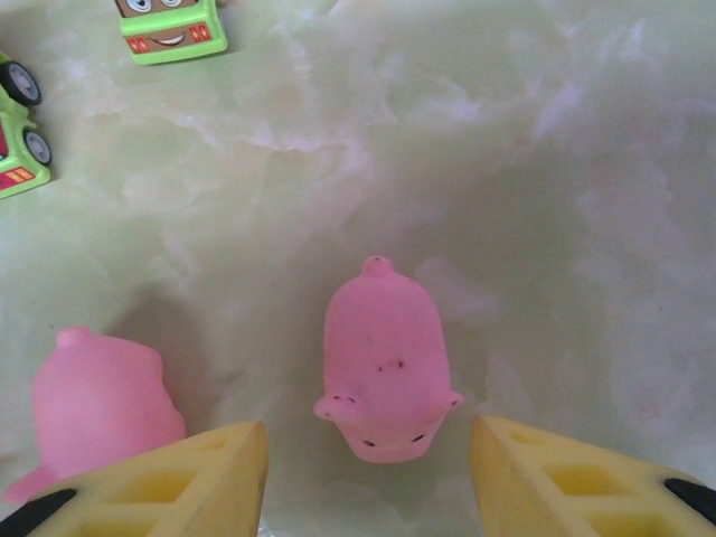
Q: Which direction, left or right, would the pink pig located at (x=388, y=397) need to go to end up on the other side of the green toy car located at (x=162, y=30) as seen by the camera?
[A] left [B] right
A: [A]
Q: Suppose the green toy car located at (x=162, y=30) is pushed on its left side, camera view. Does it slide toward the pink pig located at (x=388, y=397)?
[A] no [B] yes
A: [B]
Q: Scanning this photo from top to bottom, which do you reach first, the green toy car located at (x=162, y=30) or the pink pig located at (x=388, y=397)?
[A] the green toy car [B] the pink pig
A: [A]
